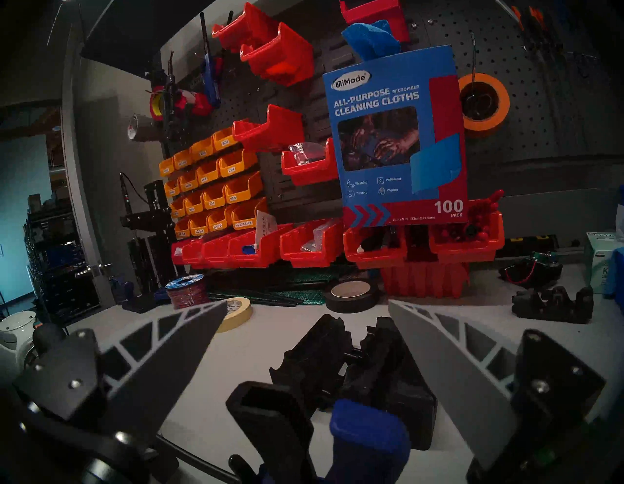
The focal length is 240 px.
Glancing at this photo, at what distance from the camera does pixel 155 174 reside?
1.025 metres

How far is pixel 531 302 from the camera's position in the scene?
0.927 feet

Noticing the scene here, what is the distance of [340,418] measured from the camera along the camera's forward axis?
78 mm

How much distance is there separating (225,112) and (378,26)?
1.750 feet

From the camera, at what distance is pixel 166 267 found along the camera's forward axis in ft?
2.675

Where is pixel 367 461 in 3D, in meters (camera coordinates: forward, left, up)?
(0.073, -0.022, -0.081)

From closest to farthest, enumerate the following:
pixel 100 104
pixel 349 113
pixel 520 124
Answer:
pixel 349 113
pixel 520 124
pixel 100 104

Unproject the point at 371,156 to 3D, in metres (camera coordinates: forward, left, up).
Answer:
(0.333, -0.091, 0.120)

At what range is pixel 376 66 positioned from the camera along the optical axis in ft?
0.961

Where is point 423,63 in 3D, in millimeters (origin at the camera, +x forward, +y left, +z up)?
(269, -149, 227)

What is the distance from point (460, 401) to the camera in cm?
6.1

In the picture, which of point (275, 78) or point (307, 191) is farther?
point (307, 191)

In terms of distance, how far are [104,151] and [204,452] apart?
1693mm

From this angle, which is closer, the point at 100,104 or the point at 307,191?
the point at 307,191

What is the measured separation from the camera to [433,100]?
0.279 meters

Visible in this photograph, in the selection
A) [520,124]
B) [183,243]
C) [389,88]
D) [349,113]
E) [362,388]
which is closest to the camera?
[362,388]

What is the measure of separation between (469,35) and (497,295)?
508 mm

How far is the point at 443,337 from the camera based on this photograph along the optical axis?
0.229ft

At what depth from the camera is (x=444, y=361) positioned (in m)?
0.069

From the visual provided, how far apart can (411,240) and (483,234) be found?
0.398 ft

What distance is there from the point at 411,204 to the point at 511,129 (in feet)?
0.989

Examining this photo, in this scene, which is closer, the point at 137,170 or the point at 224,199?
the point at 224,199

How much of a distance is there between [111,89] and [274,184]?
1.381 metres
